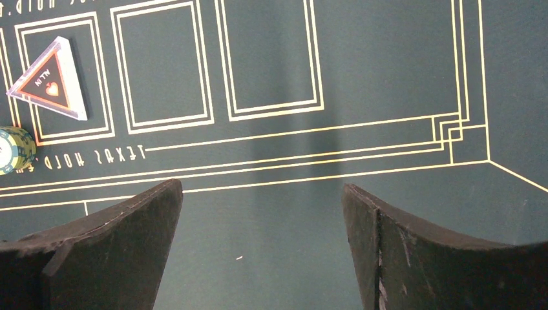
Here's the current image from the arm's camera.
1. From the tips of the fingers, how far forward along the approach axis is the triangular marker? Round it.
11 cm
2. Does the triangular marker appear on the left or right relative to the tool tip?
left
